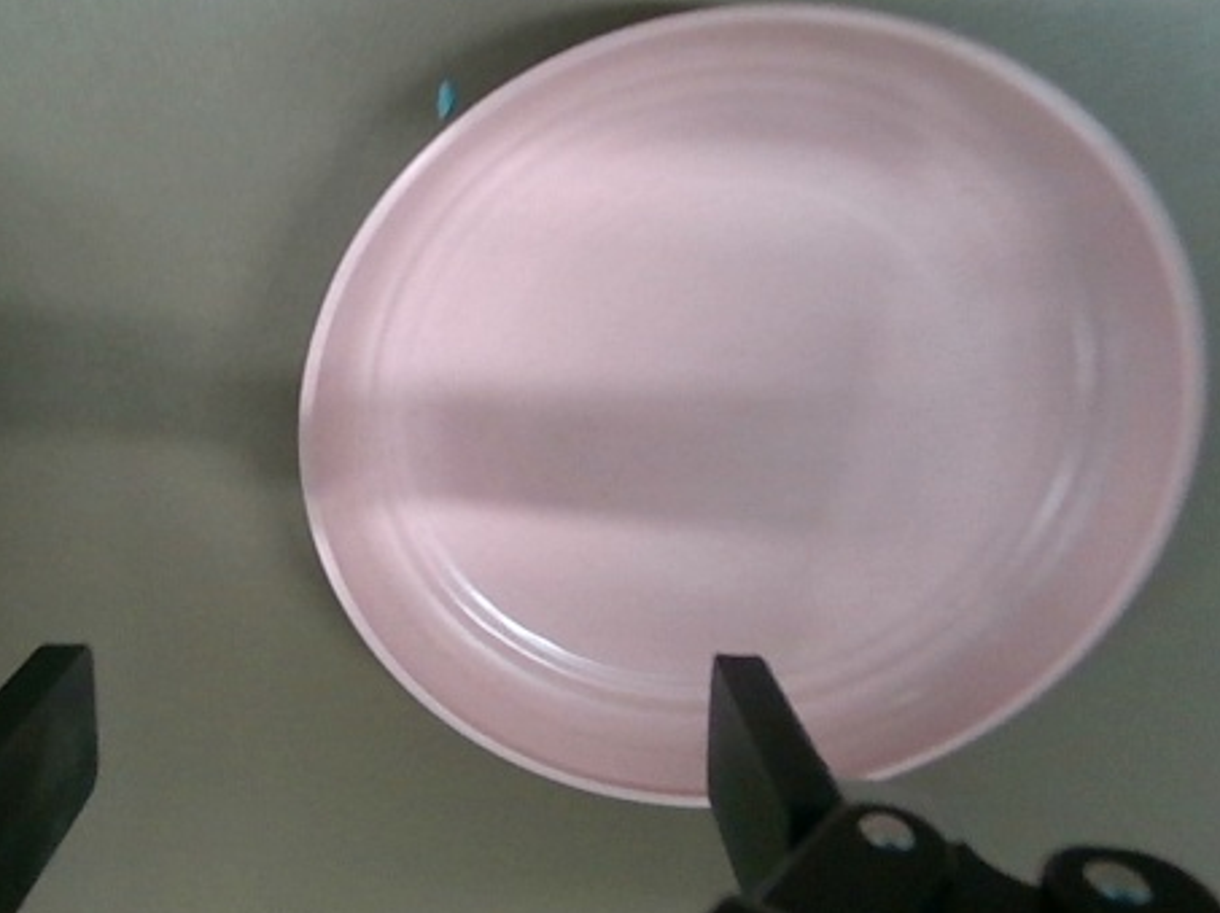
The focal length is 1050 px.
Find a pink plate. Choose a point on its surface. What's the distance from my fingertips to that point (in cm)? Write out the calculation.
Where the fingertips would meet: pixel (403, 710), depth ≈ 16.4 cm
Pink plate: pixel (774, 332), depth ≈ 25.0 cm
Forward = object depth − fingertip depth = 25.0 − 16.4 = 8.6 cm
Right of the fingertips ≈ 8.4 cm
Down from the fingertips ≈ -5.8 cm
Distance = √(forward² + right² + down²) = √(8.6² + 8.4² + (-5.8)²) = 13.3 cm
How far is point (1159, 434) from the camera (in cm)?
25.5
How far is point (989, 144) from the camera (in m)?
0.23
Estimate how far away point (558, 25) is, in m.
0.23
